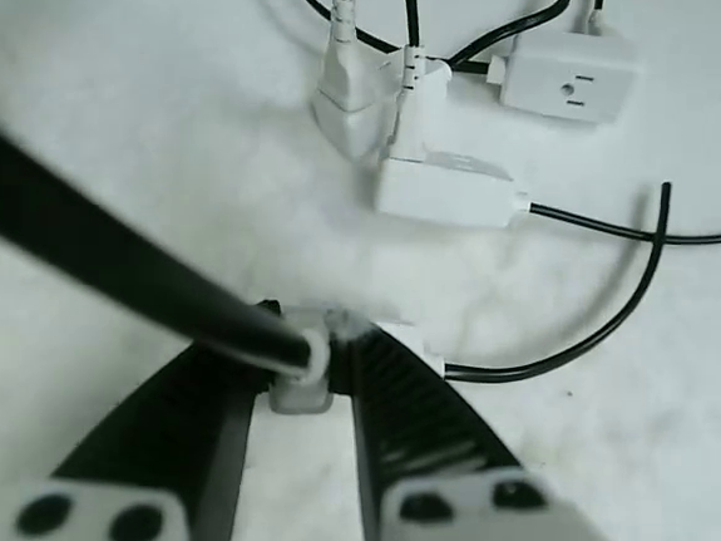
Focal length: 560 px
**How much length does the outlet socket at column 571, row 75 have in cm?**
4.8

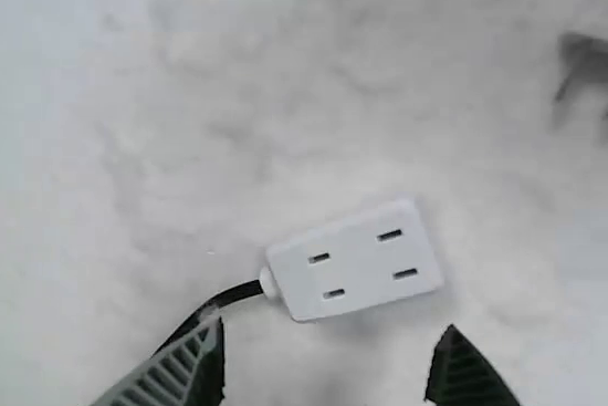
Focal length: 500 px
**How much length does the small white outlet block at column 354, row 261 have in cm?**
4.7

